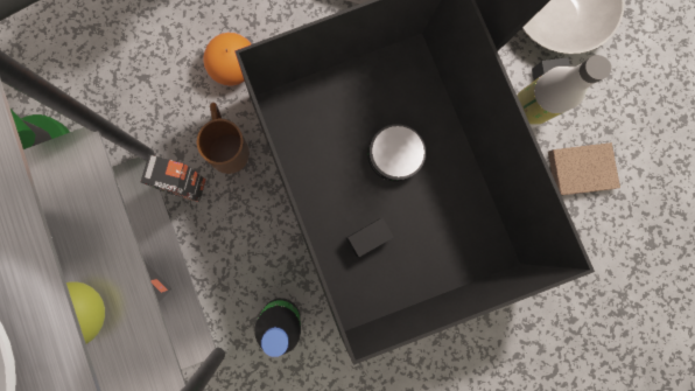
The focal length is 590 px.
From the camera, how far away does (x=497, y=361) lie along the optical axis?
0.923 m

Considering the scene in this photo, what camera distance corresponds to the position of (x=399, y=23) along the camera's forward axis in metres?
0.856

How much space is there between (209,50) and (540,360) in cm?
68.0

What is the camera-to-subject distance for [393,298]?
0.914 metres

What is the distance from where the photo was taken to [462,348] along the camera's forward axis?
0.920 metres

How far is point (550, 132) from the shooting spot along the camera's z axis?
0.960 meters

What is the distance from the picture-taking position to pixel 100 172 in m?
0.656

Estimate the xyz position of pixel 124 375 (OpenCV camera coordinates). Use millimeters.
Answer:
(-249, 200, 641)

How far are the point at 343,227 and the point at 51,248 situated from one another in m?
0.541

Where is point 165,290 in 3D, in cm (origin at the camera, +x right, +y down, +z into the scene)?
(-26.6, 13.8, 84.0)

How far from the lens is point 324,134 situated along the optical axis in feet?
3.039

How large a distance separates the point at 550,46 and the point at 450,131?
0.204 m

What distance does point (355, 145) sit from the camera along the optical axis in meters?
0.929

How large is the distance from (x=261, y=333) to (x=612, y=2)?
2.391ft
